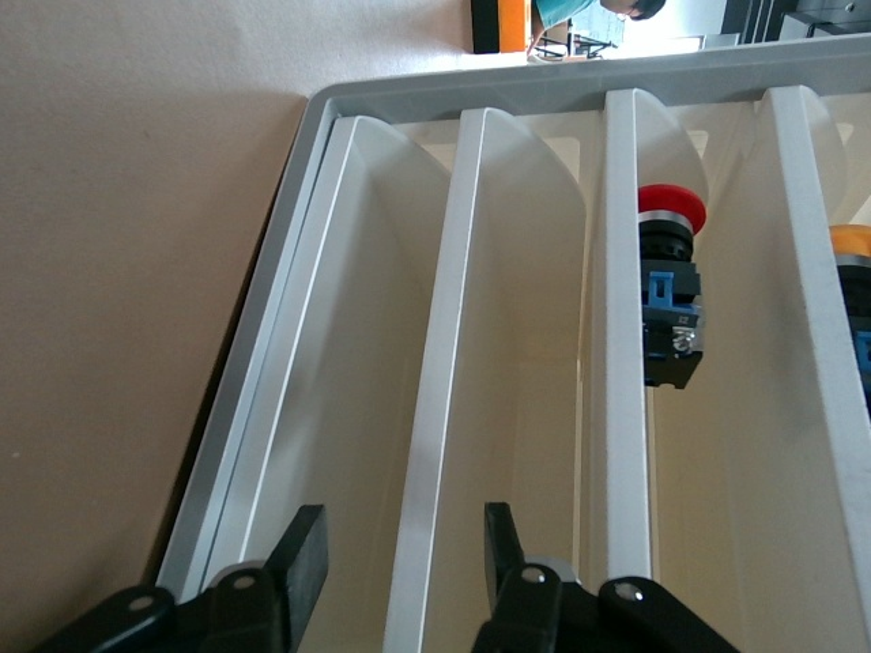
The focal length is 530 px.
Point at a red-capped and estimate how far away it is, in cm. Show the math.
Location: (678, 200)
Edge pixels: (638, 190), (705, 217)
Span in pixels = sqrt((705 - 638)**2 + (217 - 190)**2) = 72 px
Physical span ~ 3.0 cm
Distance = focal length * physical span / span in pixels = 530 * 3.0 / 72 = 22.1 cm
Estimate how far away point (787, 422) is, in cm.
18.3
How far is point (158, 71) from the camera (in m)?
0.171
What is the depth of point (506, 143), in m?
0.253
